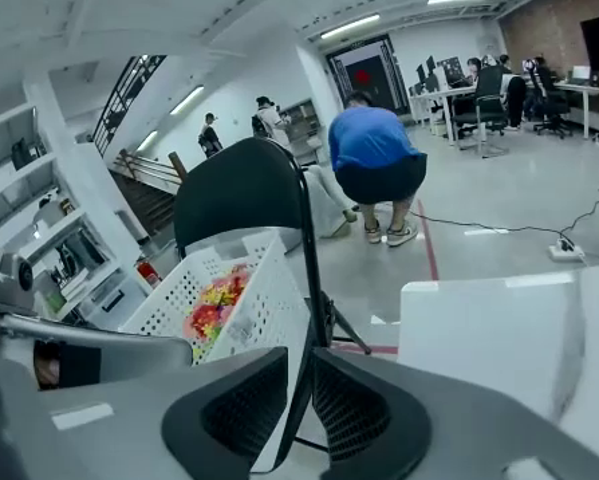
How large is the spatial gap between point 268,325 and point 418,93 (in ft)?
16.41

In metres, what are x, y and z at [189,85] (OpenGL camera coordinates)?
(-2.421, 3.449, -3.561)

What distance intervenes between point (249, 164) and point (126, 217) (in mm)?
3844

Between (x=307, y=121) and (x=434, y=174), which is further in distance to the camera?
(x=307, y=121)

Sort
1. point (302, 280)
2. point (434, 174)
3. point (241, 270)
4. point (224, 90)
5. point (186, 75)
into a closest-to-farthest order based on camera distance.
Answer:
1. point (241, 270)
2. point (302, 280)
3. point (434, 174)
4. point (186, 75)
5. point (224, 90)

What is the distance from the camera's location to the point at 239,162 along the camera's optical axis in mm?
392

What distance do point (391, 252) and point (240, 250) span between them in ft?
3.13

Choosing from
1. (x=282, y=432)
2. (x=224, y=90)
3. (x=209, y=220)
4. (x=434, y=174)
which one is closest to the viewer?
(x=282, y=432)

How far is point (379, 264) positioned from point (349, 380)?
106.8 centimetres

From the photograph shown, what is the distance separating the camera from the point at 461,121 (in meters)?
1.70

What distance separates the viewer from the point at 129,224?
2936 mm

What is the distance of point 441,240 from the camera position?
3.289 feet

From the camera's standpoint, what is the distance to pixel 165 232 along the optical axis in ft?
10.93

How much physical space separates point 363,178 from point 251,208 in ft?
1.97

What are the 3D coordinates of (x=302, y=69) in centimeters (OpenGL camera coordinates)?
(4.7, 315.3, -311.8)

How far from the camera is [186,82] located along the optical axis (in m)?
3.40

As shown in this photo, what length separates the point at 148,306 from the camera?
0.32 meters

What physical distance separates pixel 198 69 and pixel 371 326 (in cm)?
507.0

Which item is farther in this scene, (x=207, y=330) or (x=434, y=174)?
(x=434, y=174)

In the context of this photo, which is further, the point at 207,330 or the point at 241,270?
the point at 241,270

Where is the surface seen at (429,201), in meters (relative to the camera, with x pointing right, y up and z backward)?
(0.983, 0.296, -1.371)

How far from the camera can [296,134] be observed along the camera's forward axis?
375.0 cm

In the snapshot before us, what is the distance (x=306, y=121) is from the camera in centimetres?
359.3
